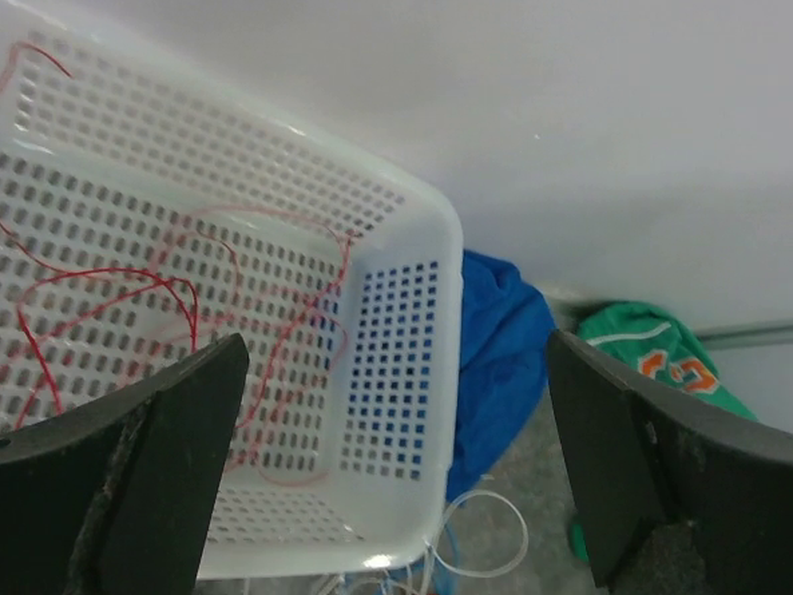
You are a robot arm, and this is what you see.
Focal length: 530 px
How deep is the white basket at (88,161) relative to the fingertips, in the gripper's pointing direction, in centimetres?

20.0

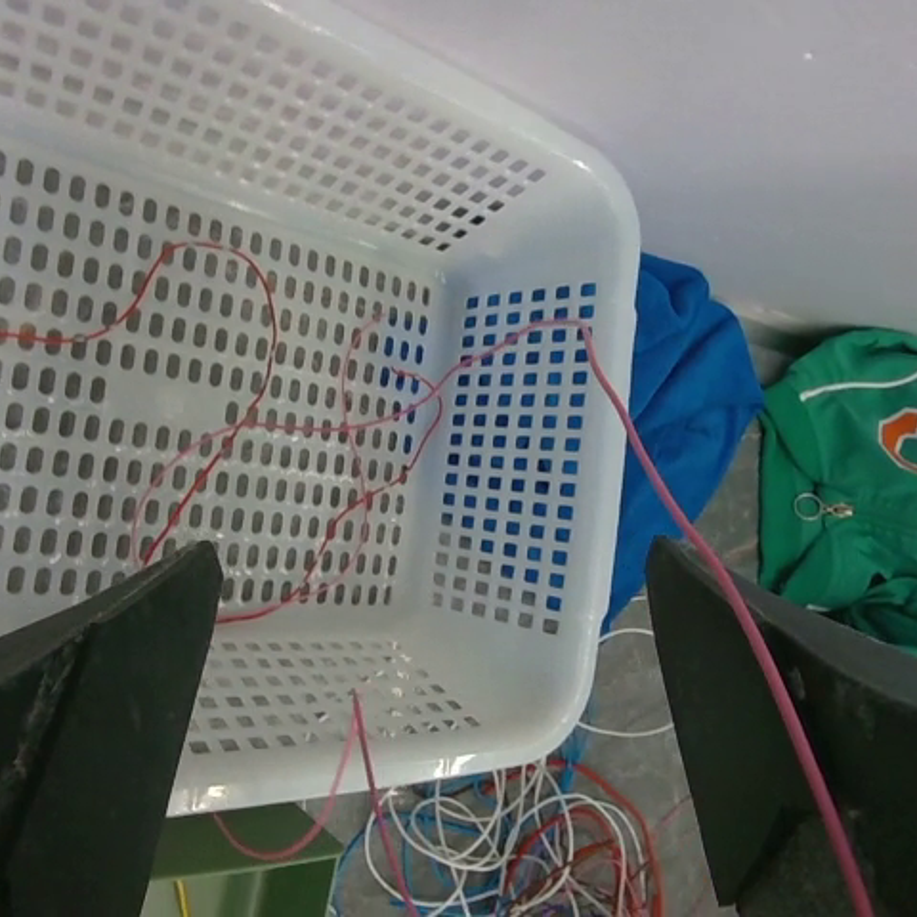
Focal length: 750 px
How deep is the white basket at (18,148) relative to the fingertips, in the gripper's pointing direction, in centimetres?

19.5

